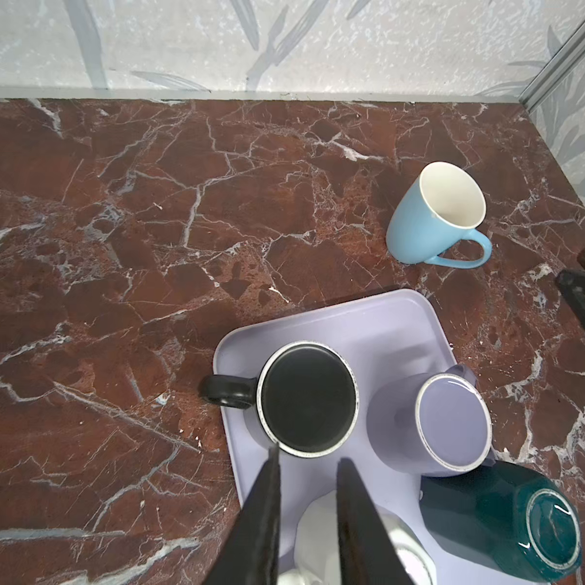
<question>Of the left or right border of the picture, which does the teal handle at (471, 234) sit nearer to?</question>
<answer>Right</answer>
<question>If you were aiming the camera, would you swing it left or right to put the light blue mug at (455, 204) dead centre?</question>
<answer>Right</answer>
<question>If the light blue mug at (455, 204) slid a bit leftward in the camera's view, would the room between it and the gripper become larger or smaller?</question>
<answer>Smaller</answer>
